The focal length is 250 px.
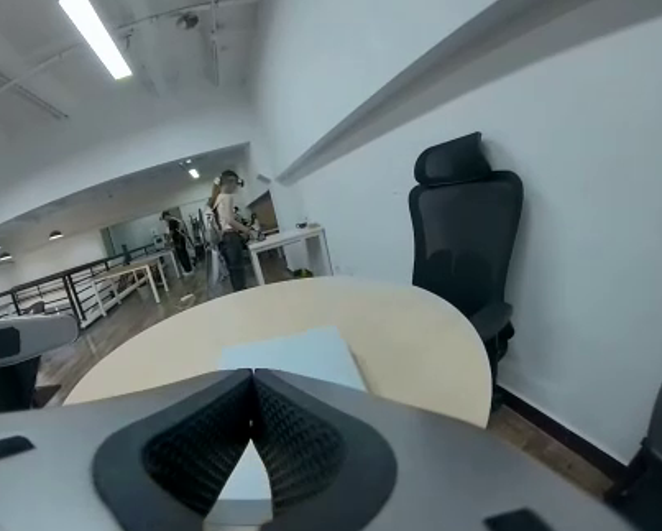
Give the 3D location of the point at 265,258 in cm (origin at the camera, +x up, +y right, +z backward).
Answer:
(12.8, -130.4, -488.8)

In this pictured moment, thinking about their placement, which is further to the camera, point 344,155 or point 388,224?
point 344,155

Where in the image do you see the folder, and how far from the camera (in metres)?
(301,352), 0.426 metres

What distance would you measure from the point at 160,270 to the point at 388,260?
405.0 centimetres

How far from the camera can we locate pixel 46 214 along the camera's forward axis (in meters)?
2.717

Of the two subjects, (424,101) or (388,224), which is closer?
(424,101)

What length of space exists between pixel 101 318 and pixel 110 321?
557mm

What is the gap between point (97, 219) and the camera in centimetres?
326.0

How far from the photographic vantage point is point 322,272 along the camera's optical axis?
286.4 centimetres

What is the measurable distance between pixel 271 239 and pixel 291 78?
153.4cm

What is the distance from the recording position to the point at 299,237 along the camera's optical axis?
8.210 feet

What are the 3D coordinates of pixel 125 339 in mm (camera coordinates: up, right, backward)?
(-942, -2349, -2236)

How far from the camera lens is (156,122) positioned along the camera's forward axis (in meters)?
2.535

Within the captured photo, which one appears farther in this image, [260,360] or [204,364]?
[204,364]

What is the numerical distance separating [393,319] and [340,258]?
1832 mm

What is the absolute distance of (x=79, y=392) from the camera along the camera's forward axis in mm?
373

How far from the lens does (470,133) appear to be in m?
0.875

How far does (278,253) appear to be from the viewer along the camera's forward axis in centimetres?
482.3
